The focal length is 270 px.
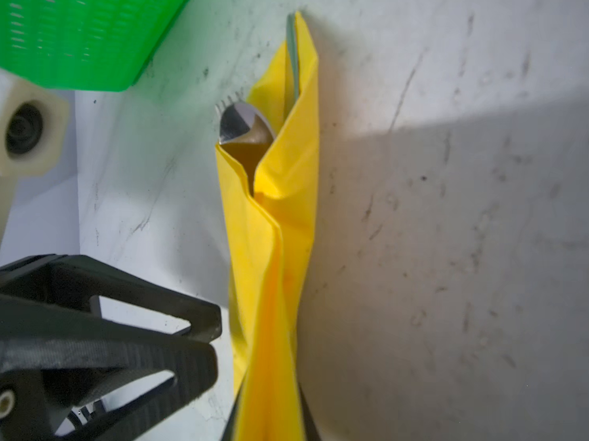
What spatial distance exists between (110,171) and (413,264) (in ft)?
1.151

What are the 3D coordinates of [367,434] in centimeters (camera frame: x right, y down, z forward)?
(2.4, 6.8, 9.4)

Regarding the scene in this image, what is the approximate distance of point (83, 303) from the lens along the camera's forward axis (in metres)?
0.115

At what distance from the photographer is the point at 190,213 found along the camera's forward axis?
0.552ft

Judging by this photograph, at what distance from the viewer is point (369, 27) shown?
8.5cm

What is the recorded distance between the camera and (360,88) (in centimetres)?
8.8

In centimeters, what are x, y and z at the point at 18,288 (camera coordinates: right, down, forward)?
(-11.0, 2.5, 9.5)

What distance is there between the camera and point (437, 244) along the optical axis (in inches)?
3.01

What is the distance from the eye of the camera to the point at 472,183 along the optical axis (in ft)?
0.233

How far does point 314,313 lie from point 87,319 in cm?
8.1

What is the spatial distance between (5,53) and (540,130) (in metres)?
0.257

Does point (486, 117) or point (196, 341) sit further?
point (196, 341)

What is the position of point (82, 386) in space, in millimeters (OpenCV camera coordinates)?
(-102, 75, 118)

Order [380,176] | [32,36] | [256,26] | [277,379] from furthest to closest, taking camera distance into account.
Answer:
1. [32,36]
2. [256,26]
3. [380,176]
4. [277,379]

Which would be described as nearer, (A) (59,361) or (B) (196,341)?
(A) (59,361)

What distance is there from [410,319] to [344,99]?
0.222 ft

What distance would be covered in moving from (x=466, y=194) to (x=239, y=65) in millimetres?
112

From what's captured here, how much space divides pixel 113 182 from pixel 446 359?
1.135 ft

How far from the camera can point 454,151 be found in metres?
0.073

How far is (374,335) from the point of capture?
0.090 m

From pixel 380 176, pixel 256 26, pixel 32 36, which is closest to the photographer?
pixel 380 176

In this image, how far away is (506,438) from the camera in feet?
0.230
